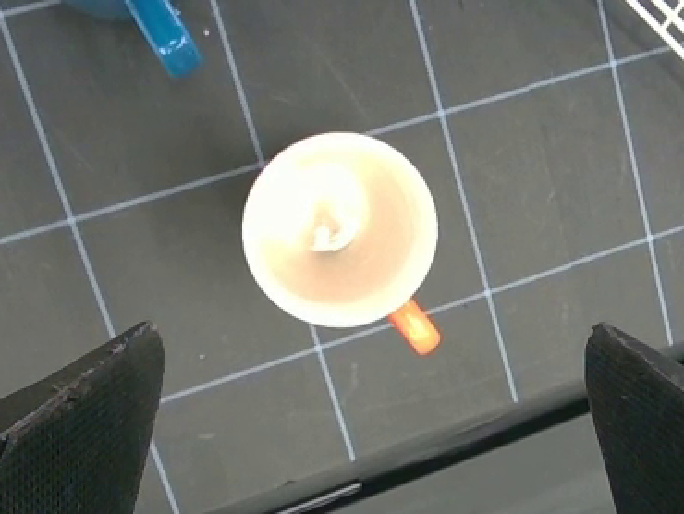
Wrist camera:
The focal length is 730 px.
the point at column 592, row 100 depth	418 millimetres
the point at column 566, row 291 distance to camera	433 millimetres
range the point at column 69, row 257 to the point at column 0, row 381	76 millimetres
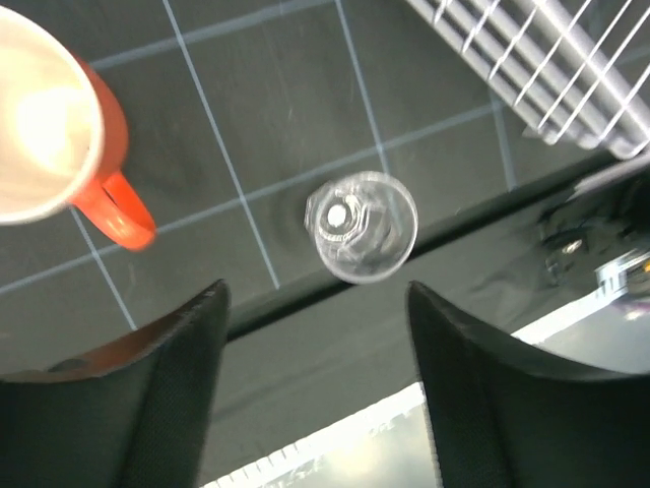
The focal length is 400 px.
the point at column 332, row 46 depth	277 millimetres
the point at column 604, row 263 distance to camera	373 millimetres
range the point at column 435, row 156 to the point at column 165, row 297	229 millimetres
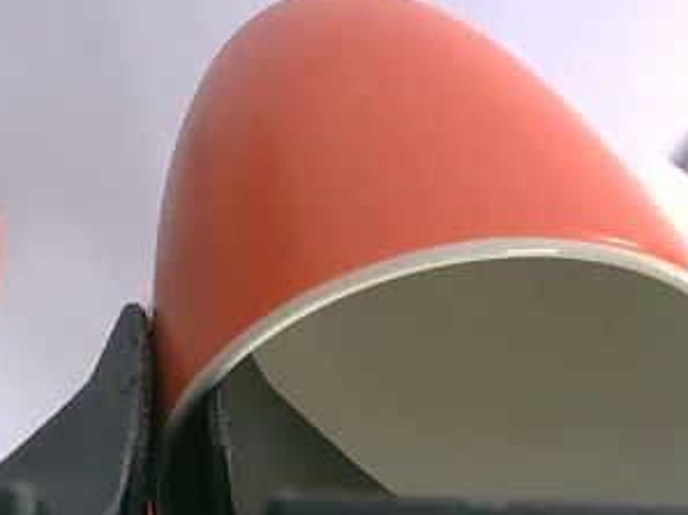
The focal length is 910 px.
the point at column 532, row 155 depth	116 millimetres
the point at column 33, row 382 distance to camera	849 millimetres
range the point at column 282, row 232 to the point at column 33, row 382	806 millimetres
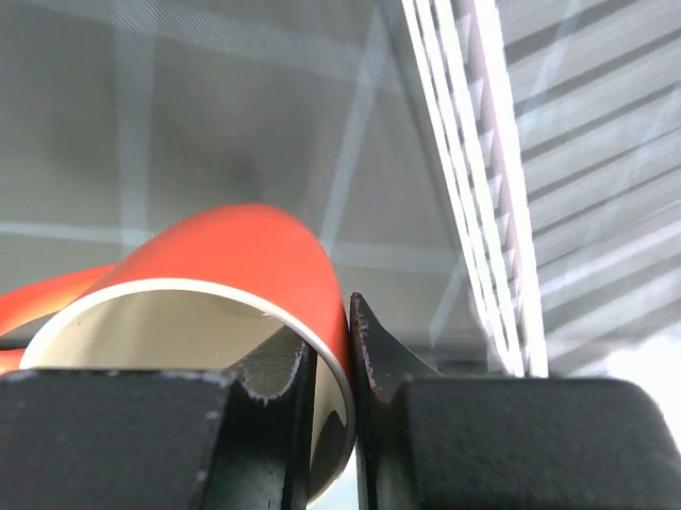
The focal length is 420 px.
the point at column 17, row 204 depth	204 millimetres
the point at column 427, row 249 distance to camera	282 millimetres
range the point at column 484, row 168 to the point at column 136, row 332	213 millimetres
